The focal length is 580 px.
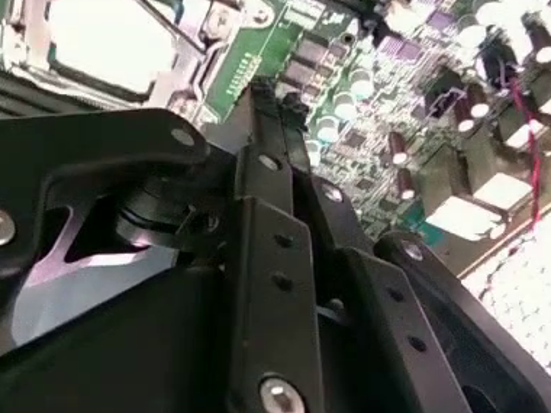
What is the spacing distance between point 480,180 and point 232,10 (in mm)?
109

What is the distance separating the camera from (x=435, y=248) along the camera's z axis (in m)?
0.26

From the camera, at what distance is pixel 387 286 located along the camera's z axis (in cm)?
9.6

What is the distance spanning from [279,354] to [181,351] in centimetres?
1.2

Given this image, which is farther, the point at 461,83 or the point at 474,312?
the point at 461,83

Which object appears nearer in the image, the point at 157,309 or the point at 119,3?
the point at 157,309

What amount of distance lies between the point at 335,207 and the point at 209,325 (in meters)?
0.05

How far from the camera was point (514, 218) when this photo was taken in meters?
0.23

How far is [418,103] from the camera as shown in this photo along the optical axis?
22.5 cm

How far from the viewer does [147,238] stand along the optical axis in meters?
0.11

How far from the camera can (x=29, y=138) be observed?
87mm

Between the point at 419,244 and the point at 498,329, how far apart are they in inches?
0.98

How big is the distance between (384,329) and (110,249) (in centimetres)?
5.0

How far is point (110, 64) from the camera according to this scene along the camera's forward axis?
21.3cm

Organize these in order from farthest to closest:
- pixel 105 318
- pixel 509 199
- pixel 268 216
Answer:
pixel 509 199, pixel 268 216, pixel 105 318

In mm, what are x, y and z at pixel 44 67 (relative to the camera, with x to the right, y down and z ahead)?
(-92, -55, 218)

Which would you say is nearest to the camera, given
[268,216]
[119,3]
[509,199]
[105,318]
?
[105,318]

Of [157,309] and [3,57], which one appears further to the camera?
[3,57]

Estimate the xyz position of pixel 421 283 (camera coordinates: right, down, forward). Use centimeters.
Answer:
(2.7, 1.4, 11.5)

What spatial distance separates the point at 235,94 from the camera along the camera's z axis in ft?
0.75

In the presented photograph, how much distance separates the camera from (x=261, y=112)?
14.3 cm

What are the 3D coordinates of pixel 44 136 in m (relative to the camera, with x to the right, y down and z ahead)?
(-0.037, -0.011, 0.089)
